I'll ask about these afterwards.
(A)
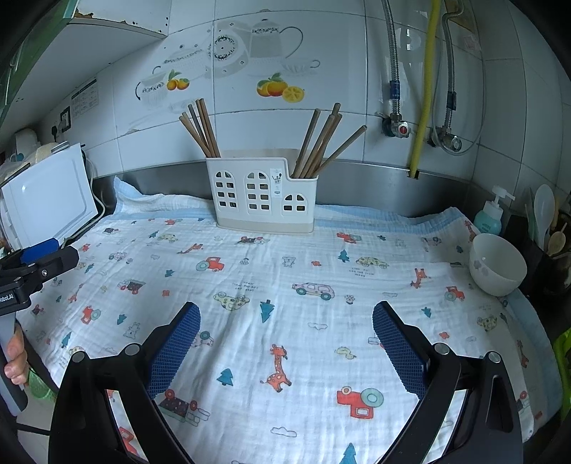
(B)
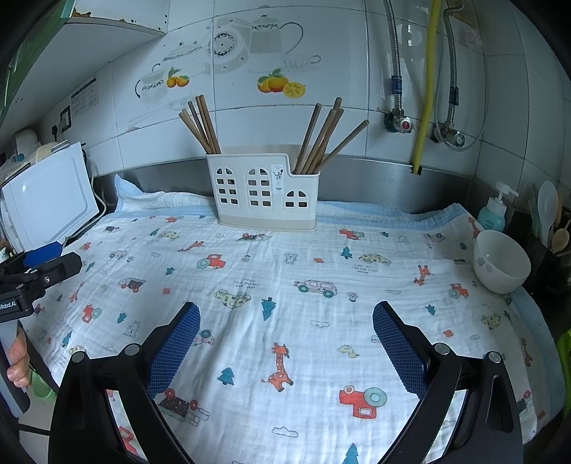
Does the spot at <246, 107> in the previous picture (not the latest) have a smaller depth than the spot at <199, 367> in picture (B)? no
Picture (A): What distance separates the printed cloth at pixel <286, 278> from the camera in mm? 307mm
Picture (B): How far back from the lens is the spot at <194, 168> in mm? 472mm
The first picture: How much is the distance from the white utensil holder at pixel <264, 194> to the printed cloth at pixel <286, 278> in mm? 149mm
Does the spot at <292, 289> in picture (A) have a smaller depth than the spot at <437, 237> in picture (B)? yes
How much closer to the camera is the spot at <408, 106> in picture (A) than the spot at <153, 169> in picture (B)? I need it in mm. 127mm
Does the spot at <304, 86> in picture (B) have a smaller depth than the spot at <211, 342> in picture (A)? no
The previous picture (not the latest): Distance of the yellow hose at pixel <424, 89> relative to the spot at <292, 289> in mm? 472mm
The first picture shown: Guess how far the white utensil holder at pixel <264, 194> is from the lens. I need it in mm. 367mm
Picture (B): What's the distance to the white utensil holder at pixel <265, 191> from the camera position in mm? 362mm
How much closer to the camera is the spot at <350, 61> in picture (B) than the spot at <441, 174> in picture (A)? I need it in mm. 98mm
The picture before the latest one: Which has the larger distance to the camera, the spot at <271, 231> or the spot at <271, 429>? the spot at <271, 231>
